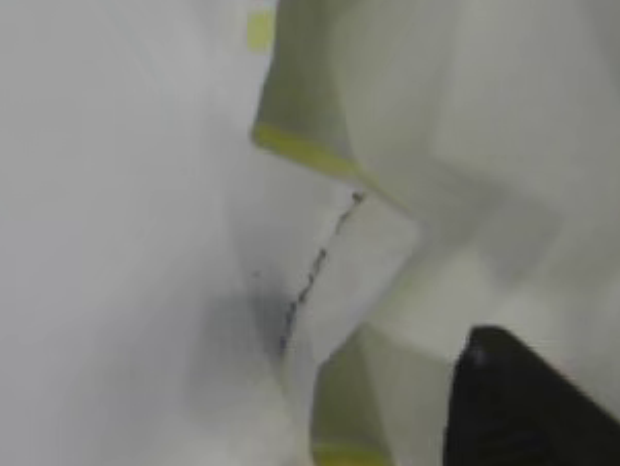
the spot at pixel (204, 456) range from camera: 16.6 cm
depth of the spot at pixel (178, 145): 15.7 cm
depth of the spot at pixel (38, 182): 15.4 cm
the crumpled white-and-yellow waste paper at (367, 207) camera range: 16.3 cm
the spot at pixel (359, 271) camera distance: 16.4 cm
